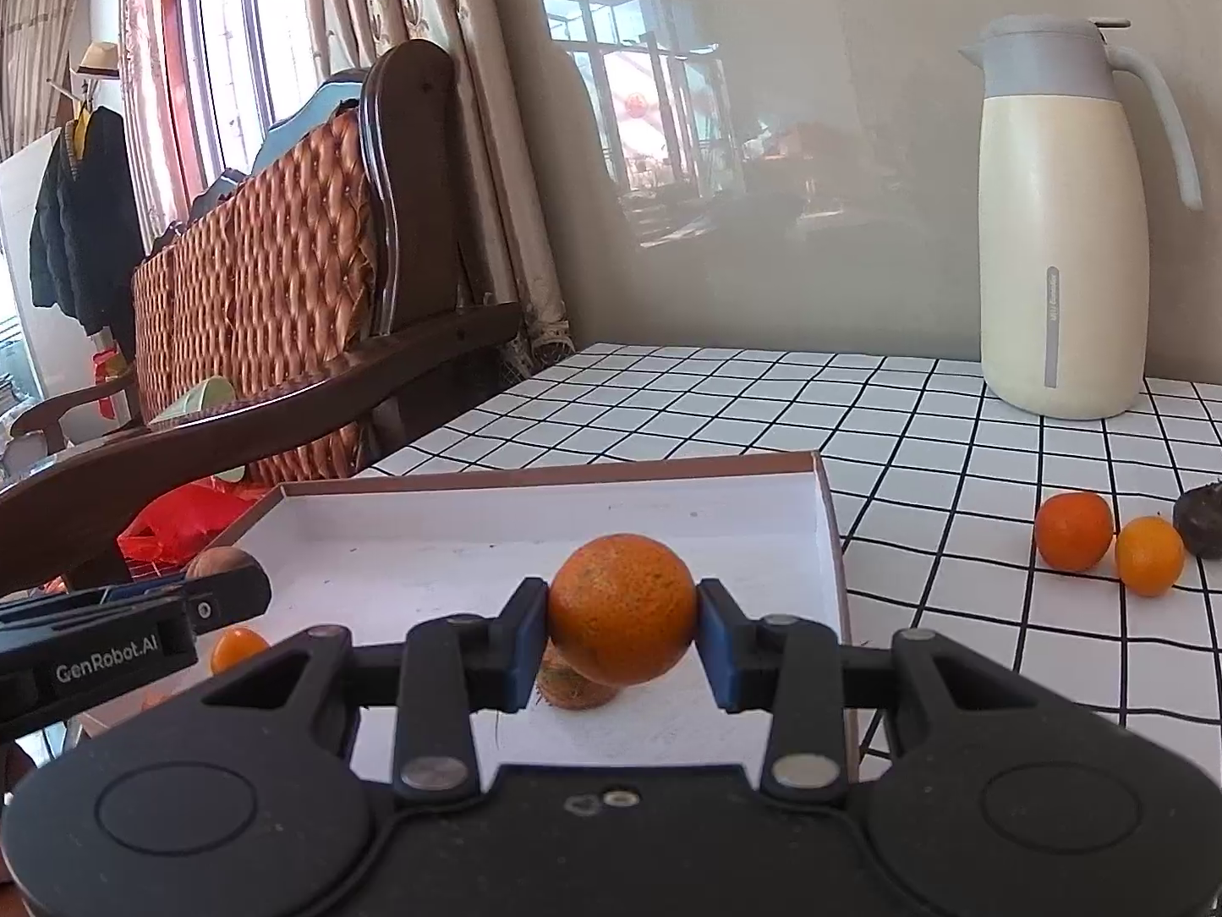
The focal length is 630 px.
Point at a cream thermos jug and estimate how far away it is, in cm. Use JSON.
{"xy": [1062, 194], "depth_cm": 30.3}
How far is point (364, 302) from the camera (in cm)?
65.4
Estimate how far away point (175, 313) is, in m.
1.21
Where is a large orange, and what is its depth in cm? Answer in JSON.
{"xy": [621, 600], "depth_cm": 12.5}
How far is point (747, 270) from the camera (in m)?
0.61
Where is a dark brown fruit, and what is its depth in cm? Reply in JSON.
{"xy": [564, 688], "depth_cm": 22.5}
